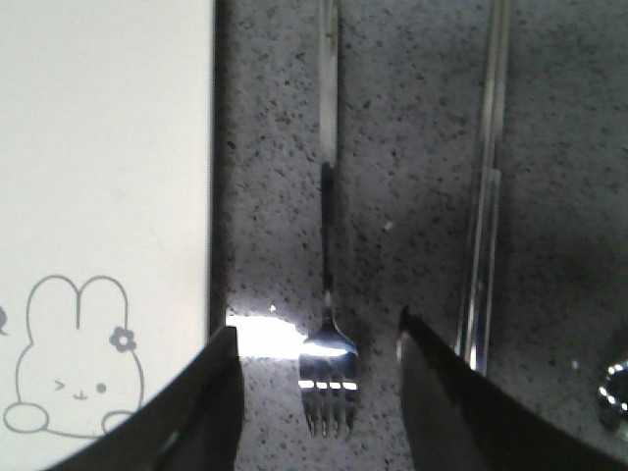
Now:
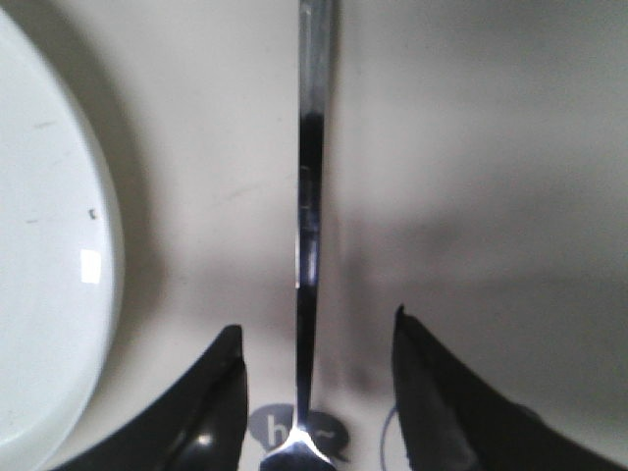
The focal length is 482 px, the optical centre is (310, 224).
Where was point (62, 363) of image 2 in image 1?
out of view
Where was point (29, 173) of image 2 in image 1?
out of view
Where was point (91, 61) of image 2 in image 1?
out of view
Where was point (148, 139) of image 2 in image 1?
out of view
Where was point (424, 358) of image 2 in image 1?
on the gripper
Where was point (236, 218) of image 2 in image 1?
out of view
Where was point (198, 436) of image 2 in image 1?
on the gripper
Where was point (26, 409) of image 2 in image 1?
out of view
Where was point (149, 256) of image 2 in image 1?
out of view
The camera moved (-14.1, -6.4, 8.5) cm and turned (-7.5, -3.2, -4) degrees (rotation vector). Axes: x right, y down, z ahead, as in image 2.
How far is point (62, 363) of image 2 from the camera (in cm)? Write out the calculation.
Match in image 1: out of view, so can't triangulate
Estimated depth ≈ 15.7 cm
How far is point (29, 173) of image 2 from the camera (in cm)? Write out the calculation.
Match in image 1: out of view, so can't triangulate
Estimated depth ≈ 15.0 cm
